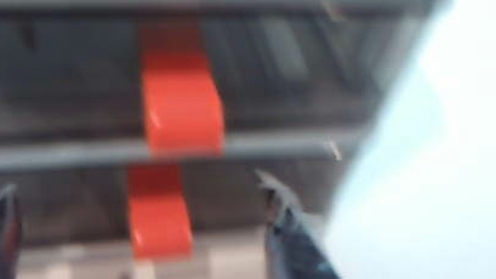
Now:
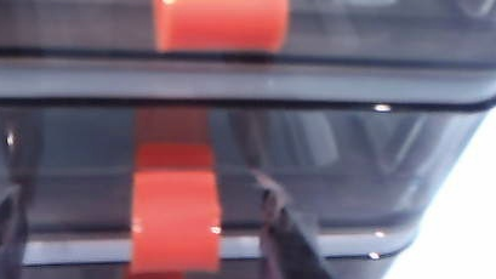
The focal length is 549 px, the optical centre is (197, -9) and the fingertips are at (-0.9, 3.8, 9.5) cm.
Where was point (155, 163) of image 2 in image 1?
[160, 67]
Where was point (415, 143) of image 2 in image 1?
[371, 51]
